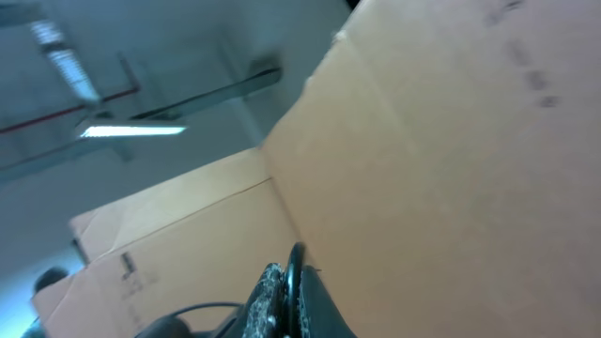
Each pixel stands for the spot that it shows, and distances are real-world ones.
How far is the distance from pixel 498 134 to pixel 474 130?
0.03m

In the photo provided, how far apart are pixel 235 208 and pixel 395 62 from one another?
83.0 cm

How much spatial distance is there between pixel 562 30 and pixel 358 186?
41.3 centimetres

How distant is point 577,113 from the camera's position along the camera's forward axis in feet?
0.92

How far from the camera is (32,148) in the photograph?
2.92m

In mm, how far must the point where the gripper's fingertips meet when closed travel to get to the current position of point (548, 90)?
332

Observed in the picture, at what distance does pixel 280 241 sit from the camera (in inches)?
44.28

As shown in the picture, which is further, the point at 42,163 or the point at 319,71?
the point at 42,163

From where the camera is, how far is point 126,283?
0.93 m

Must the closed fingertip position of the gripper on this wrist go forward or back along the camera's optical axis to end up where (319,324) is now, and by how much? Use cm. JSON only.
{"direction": "back", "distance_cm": 3.5}

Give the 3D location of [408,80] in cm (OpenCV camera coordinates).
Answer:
(15.3, -12.2, 42.4)

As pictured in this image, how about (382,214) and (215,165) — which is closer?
(382,214)

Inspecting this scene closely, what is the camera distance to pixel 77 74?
215.0 centimetres

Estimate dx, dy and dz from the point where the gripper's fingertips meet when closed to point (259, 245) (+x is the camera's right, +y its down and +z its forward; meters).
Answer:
(-0.139, 0.247, 1.005)

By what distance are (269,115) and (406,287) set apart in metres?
3.69

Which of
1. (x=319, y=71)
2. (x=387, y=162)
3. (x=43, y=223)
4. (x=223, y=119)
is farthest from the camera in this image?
(x=223, y=119)

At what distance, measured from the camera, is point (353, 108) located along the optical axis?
549mm

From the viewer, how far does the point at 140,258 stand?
0.96 meters

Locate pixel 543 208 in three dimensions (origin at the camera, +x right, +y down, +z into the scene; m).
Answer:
(0.276, 0.047, 0.339)

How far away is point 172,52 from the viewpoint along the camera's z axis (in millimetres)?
3358

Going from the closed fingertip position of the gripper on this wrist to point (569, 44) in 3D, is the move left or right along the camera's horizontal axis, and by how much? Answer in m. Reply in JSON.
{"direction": "right", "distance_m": 0.240}

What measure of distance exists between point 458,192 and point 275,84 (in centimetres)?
387.0

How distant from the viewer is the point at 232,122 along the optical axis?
3.94m

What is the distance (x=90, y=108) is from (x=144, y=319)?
7.977 feet

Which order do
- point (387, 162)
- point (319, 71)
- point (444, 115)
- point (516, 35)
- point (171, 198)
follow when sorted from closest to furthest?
point (516, 35)
point (444, 115)
point (387, 162)
point (319, 71)
point (171, 198)

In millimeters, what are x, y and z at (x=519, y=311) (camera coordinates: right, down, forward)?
(307, 199, 418)
